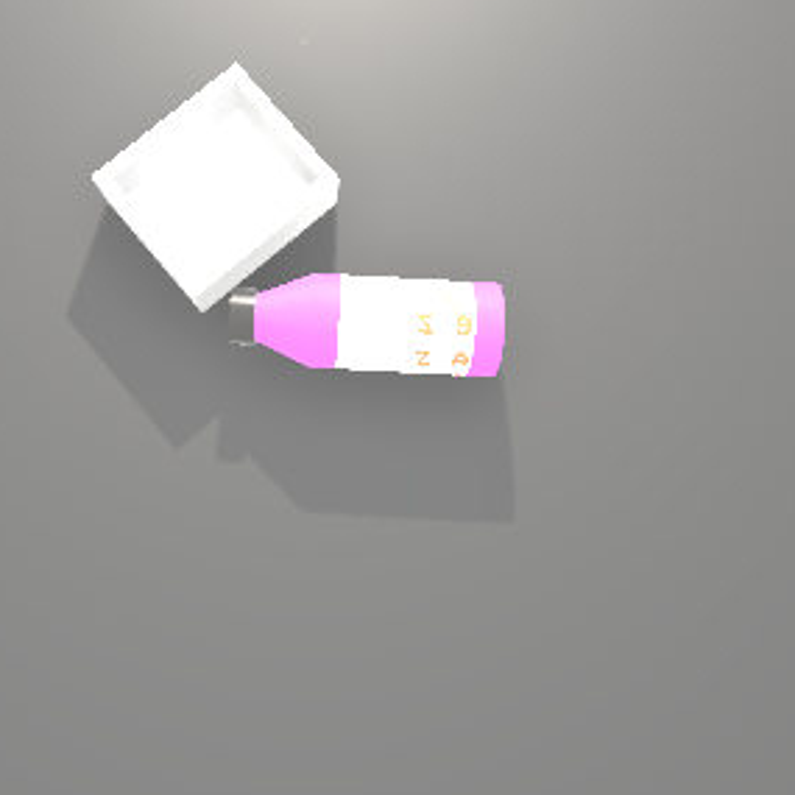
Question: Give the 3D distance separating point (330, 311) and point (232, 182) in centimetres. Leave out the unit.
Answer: 10.8

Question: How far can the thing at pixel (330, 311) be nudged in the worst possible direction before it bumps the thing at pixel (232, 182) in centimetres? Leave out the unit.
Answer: 0.6

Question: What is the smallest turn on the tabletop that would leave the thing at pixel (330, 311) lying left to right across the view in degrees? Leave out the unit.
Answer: 2

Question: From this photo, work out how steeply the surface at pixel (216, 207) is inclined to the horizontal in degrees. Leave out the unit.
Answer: 0

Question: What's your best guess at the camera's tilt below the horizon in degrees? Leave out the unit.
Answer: 82

